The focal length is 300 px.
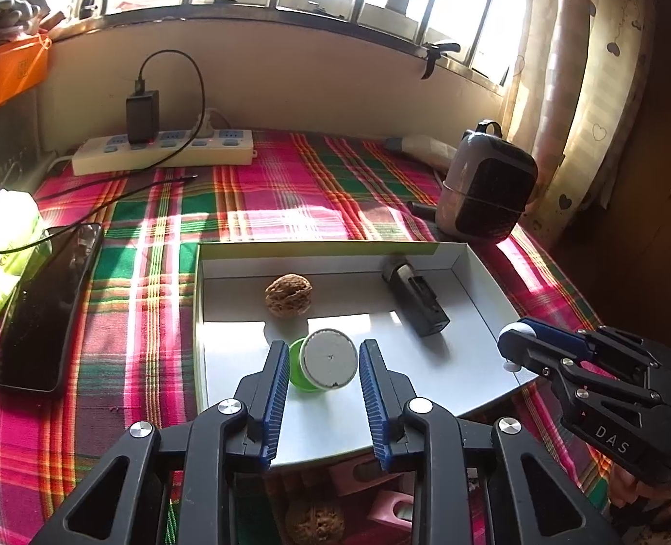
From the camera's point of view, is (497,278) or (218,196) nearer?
(218,196)

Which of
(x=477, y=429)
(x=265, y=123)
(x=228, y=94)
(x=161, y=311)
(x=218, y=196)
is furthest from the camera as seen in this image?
(x=265, y=123)

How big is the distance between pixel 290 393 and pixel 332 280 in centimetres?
10.3

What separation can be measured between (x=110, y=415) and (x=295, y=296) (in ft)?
0.468

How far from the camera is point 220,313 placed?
0.193 m

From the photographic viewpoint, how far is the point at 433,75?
47.8cm

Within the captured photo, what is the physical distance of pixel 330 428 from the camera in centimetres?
15.8

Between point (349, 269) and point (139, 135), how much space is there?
31.7 centimetres

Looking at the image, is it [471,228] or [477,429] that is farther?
[471,228]

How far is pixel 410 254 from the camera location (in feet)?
0.853

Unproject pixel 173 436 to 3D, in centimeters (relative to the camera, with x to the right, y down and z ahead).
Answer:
(-4.5, 4.7, 6.6)

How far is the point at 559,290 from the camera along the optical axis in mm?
344

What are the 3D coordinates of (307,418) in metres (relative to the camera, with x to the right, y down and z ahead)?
(-0.016, 0.085, 0.159)

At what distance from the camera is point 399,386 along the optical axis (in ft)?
0.296

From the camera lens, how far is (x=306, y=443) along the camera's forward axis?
0.483 ft

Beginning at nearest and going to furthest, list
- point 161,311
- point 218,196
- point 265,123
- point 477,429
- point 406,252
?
point 477,429 → point 161,311 → point 406,252 → point 218,196 → point 265,123

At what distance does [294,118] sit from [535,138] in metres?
0.439

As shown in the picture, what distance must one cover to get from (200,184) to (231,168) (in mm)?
53

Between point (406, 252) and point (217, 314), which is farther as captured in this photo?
point (406, 252)

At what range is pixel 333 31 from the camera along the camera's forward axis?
375mm

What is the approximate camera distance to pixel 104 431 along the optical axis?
0.375ft

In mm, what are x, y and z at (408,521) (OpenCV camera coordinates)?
(39, 126, 109)

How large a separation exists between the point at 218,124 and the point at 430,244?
1.161ft
